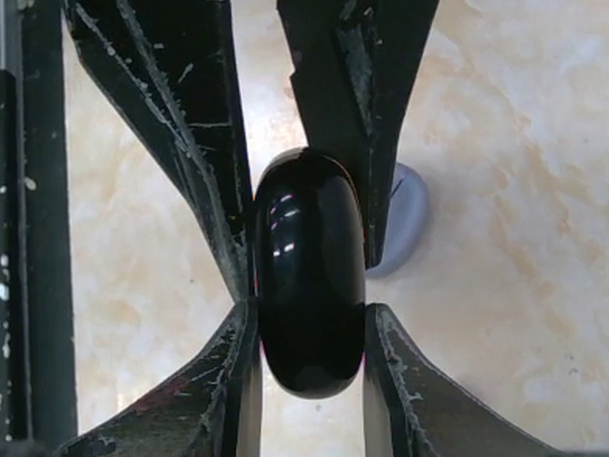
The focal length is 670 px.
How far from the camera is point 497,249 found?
350 mm

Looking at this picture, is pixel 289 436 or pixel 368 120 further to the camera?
pixel 289 436

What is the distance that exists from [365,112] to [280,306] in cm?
4.6

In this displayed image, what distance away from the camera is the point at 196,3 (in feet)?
0.381

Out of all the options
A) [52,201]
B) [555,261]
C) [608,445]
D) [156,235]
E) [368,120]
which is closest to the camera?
[368,120]

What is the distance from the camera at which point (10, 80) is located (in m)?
0.442

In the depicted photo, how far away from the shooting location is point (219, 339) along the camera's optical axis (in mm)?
121

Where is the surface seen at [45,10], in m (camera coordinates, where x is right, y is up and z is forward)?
(-0.171, 0.145, 0.453)

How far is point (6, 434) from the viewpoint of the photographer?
14.90 inches

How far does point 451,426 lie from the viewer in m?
0.082

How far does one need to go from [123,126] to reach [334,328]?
31.5 cm

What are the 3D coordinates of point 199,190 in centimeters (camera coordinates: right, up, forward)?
(-2.4, 0.9, 15.5)

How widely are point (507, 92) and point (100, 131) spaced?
24.3 centimetres

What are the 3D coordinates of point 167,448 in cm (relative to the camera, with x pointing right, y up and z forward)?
(-1.5, -2.4, 7.5)

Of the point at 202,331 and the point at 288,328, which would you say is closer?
the point at 288,328

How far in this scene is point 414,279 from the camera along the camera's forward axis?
356mm

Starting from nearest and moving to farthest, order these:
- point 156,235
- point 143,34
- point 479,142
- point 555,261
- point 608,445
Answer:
1. point 143,34
2. point 608,445
3. point 555,261
4. point 479,142
5. point 156,235

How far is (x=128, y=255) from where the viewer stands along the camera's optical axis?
392mm

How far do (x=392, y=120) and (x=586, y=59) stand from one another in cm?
26.7

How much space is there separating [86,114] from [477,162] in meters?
0.239

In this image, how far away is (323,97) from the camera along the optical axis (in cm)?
16.3

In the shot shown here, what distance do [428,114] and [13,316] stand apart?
0.873 feet
